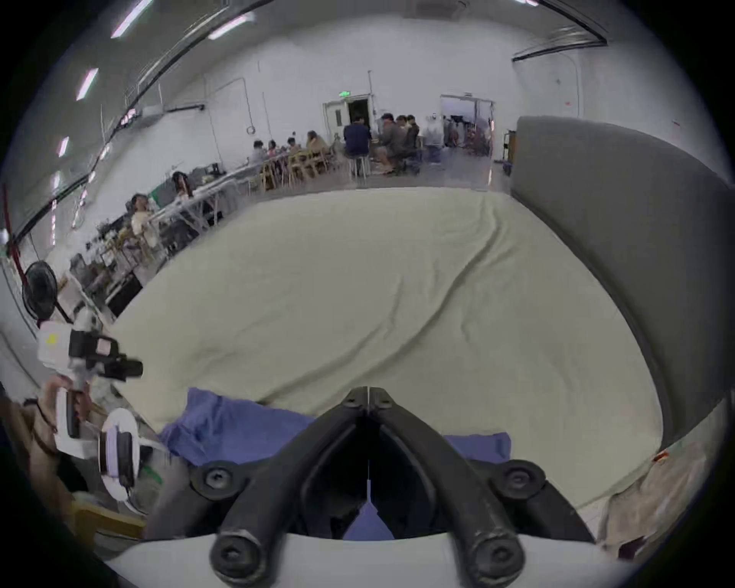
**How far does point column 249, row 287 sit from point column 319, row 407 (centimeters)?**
Around 45.0 centimeters, point to point.

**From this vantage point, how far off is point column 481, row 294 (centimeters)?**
It's 47.3 centimeters away.

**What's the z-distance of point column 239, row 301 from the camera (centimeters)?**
Maybe 56.0 centimeters.

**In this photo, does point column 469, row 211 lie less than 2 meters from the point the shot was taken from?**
Yes.

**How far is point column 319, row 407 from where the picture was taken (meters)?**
Somewhere near 0.319 meters.

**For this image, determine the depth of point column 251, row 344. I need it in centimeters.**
That's 43.5 centimeters.

